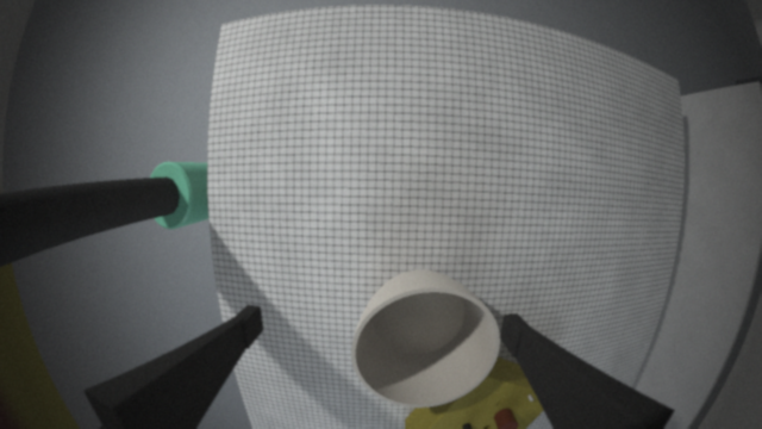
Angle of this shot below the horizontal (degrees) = 82
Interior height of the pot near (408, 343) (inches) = 3.3
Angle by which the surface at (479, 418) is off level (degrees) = 1
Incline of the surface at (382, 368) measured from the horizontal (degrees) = 82
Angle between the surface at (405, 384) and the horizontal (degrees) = 83
